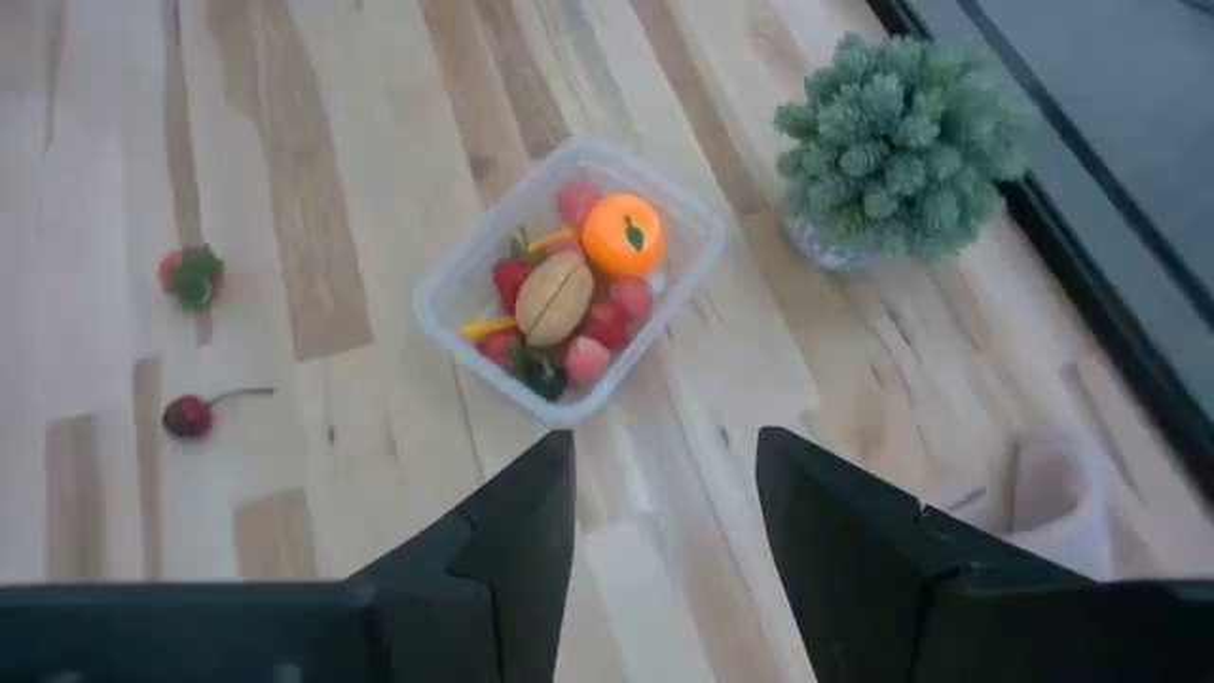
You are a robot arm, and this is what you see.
Operator: The tan toy potato — how wide is it in reality?
[1] 1.3 centimeters
[2] 3.8 centimeters
[3] 2.2 centimeters
Robot: [2] 3.8 centimeters
Operator: From end to end, how long is the tan toy potato?
[1] 3.4 centimeters
[2] 1.3 centimeters
[3] 5.5 centimeters
[4] 2.1 centimeters
Robot: [3] 5.5 centimeters
